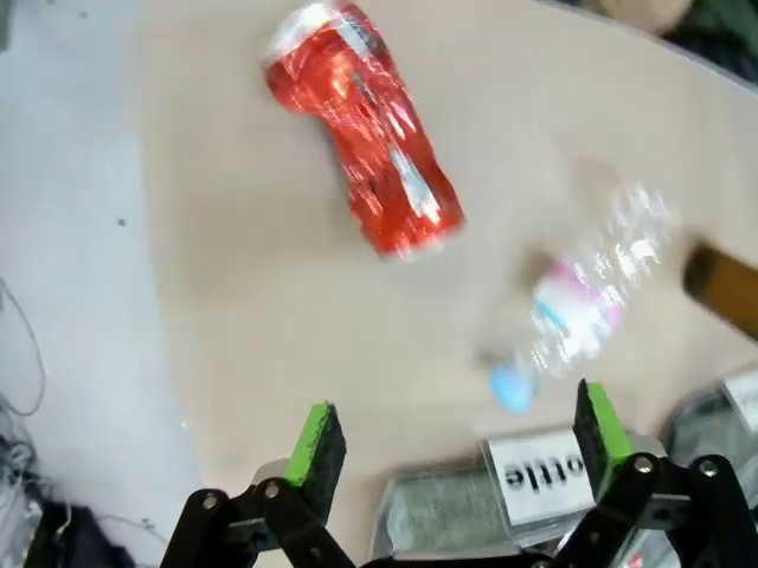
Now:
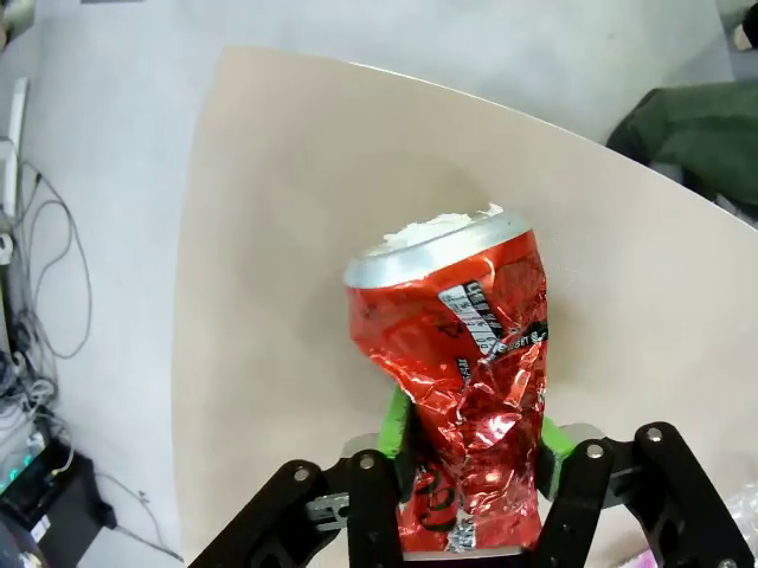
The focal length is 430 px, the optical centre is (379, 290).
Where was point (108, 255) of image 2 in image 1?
[39, 294]
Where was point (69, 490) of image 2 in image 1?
[79, 545]
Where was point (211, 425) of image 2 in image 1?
[187, 254]
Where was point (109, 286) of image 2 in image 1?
[49, 324]
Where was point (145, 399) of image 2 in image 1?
[115, 422]
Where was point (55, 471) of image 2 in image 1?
[59, 530]
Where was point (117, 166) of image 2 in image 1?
[25, 206]
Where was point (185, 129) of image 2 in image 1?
[78, 150]
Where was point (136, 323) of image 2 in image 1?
[85, 350]
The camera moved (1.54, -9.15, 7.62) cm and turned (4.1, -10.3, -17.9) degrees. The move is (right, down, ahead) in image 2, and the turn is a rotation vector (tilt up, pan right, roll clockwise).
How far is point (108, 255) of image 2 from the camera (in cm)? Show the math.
Match in image 1: (39, 294)
Lens distortion: too large to triangulate
Depth ≈ 111.1 cm
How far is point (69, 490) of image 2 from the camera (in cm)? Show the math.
Match in image 1: (79, 545)
Lens distortion: too large to triangulate
Depth ≈ 137.1 cm
